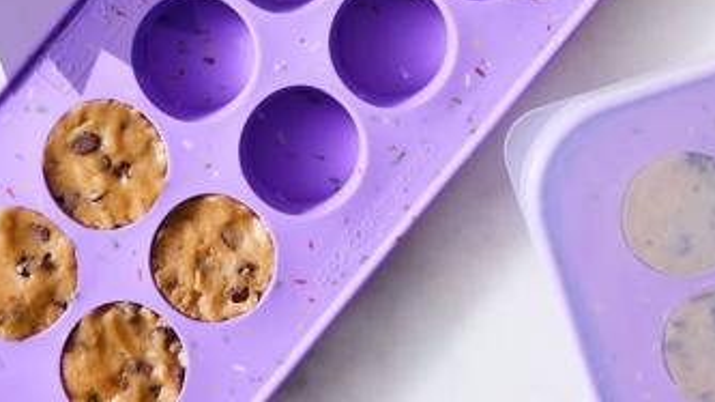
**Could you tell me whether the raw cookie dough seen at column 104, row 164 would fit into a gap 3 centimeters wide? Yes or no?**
No.

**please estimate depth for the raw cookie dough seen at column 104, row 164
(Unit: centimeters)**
83.0 centimeters.

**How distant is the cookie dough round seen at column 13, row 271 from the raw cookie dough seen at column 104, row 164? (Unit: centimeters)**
5.0 centimeters.

